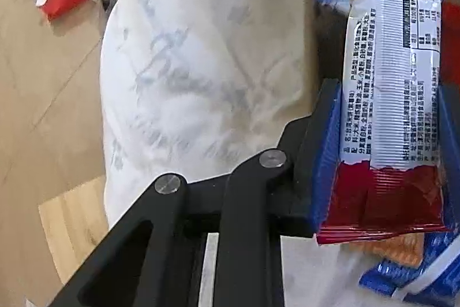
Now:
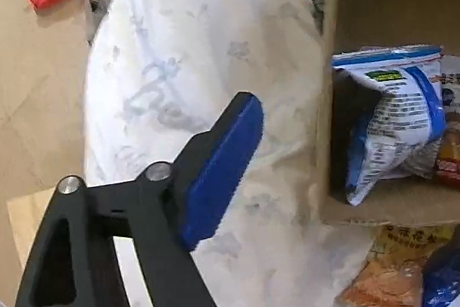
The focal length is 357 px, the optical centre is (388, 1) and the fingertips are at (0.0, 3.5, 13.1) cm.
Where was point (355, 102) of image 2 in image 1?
[336, 36]
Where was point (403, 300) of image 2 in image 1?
[405, 241]
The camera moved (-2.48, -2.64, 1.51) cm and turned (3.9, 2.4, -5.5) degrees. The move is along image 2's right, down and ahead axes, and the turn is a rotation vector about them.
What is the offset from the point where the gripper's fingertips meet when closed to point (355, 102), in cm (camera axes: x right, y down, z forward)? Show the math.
Same point in image 1: (336, 36)
Lens distortion: small
Corrected for the turn = (336, 36) rotated by (-3.9, -2.4, 5.5) degrees = (316, 55)
Disparity in y = 55 - 102 = -47 px
Pixels from centre = 55 - 1 = 54 px
Depth = (focal length · move down - pixels from centre · move ahead) / disparity = (357 · (-2.64) - 54 · 1.51) / (-47) = (-942.48 - 81.54) / (-47) = -1024.02 / (-47) = 21.8 cm
Right of the camera ≈ -2.1 cm
Down from the camera ≈ 6.3 cm
From the fingertips = (right, down, depth) - fingertips = (-2.1, 6.3, 21.8) - (0.0, 3.5, 13.1) = (-2.1, 2.8, 8.7) cm
If I closed now, would that point be between the fingertips? no
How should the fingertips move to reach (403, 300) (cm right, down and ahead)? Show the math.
Same point in image 1: (405, 241)
Lens distortion: too large to triangulate
Depth by eye ≈ 18.0 cm
Right of the camera ≈ 1.0 cm
Down from the camera ≈ 20.5 cm
From the fingertips = (right, down, depth) - fingertips = (1.0, 20.5, 18.0) - (0.0, 3.5, 13.1) = (1.0, 17.0, 4.9) cm
If I closed now, would that point be between the fingertips? no
